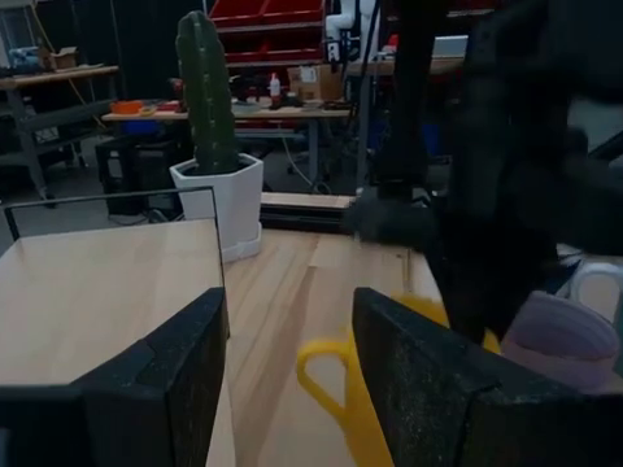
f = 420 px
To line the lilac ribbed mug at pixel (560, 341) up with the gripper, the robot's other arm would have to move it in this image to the left.
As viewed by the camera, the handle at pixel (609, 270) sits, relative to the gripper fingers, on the right.
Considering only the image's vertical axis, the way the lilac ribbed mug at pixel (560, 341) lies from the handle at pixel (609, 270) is down.
